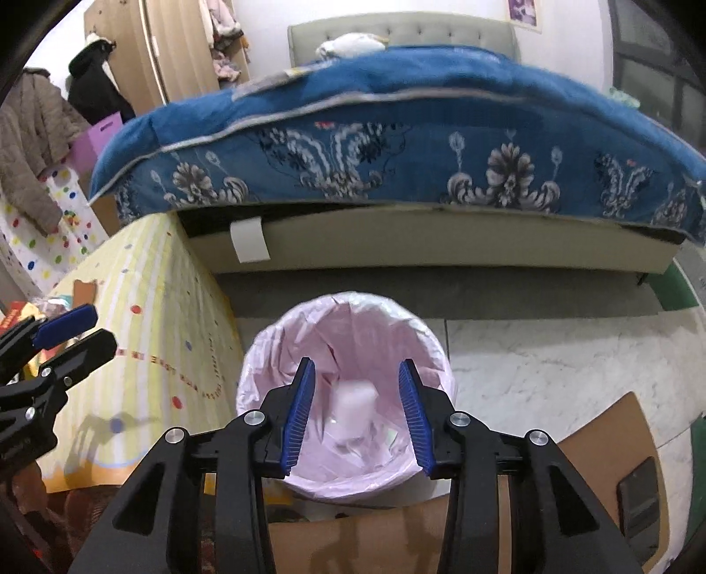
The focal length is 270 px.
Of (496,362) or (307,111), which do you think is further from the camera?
(496,362)

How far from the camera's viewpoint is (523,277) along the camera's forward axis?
71.5 cm

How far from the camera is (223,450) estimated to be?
0.06 metres

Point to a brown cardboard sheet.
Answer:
(596, 464)

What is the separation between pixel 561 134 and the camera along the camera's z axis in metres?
0.29

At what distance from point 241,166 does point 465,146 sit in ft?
1.24

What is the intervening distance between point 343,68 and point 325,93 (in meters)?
0.06

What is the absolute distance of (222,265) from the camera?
63.5 cm

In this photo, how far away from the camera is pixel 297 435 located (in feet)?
0.27

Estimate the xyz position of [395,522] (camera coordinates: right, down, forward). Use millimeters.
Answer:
(34, 196, 180)

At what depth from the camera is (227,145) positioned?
1.227 feet

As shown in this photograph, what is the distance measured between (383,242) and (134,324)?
18.98 inches

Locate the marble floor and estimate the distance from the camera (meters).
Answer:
(552, 358), 0.546 meters

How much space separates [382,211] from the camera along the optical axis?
1.664ft

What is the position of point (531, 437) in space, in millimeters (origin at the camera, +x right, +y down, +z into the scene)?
(53, 42, 62)

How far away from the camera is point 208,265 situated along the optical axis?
64.4 centimetres

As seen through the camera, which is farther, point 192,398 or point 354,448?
point 354,448

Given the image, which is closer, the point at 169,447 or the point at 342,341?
the point at 169,447

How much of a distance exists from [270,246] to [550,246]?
650 millimetres
